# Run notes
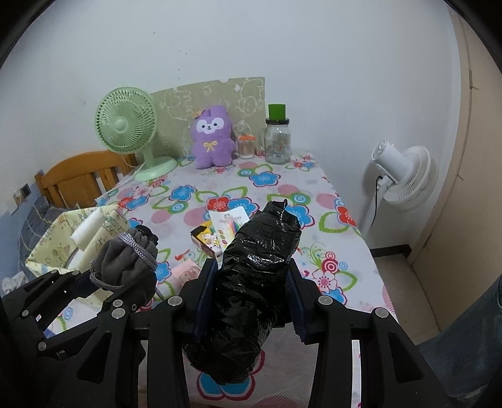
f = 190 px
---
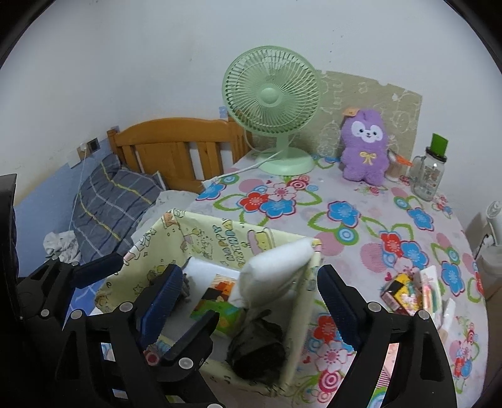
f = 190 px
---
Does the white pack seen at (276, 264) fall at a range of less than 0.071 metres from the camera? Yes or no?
no

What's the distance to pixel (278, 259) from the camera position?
Close to 0.157 metres.

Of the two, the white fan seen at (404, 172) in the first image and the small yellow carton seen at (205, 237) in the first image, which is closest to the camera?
That's the small yellow carton.

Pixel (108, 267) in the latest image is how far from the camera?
About 0.131 metres.

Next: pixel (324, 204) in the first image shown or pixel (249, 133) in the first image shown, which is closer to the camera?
Should be pixel (324, 204) in the first image shown.

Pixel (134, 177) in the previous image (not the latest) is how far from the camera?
I'd estimate 0.599 metres.

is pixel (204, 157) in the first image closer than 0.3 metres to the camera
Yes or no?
no

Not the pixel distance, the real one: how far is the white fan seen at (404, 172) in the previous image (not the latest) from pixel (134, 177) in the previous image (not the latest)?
The distance is about 0.980 metres.

